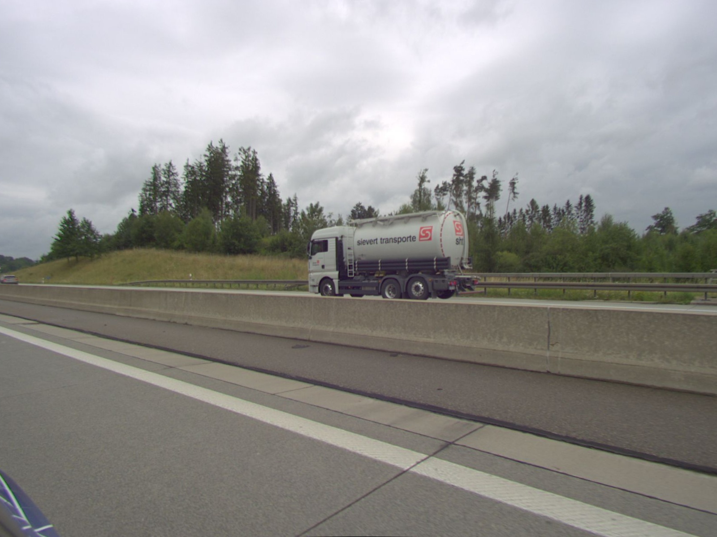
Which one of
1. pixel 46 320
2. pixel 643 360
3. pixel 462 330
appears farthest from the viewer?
pixel 46 320

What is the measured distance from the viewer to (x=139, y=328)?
12.0 metres

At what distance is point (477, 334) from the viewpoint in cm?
689

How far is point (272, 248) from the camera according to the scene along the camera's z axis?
67285 millimetres

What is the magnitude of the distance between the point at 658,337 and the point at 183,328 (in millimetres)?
10570

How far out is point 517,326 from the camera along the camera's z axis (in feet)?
21.4

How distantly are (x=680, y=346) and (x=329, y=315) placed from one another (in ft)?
18.9

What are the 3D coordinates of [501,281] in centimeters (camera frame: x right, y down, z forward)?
(541, 48, 1684)

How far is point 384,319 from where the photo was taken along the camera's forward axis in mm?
8066

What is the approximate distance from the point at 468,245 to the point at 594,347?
1140 centimetres

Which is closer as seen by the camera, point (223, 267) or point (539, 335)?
point (539, 335)

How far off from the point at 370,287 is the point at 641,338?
14904 mm

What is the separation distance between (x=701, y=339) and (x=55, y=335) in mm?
12897

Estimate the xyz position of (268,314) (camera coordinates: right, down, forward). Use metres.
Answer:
(-2.04, 1.03, 10.24)

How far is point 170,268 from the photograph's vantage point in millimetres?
60484

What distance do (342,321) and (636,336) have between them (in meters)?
4.95

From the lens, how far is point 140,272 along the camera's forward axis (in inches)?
2535

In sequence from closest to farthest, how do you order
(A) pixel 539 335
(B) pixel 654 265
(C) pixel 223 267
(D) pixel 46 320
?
(A) pixel 539 335
(D) pixel 46 320
(B) pixel 654 265
(C) pixel 223 267

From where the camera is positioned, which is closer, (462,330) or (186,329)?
(462,330)

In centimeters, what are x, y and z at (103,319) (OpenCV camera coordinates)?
(-835, 161, 1473)

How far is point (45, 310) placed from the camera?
18.6 m

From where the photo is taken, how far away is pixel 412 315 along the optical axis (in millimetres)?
7641

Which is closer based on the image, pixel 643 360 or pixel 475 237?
pixel 643 360
